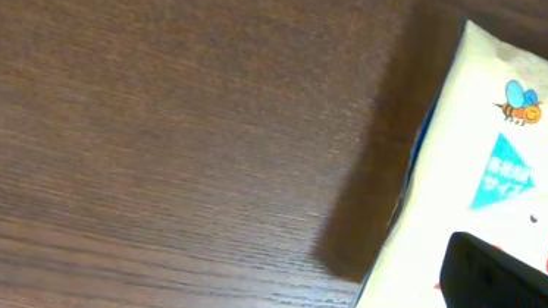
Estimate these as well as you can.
Quick sanity check: is the wipes packet at (544,173) closer than 12 inches to the end effector tips?
Yes.

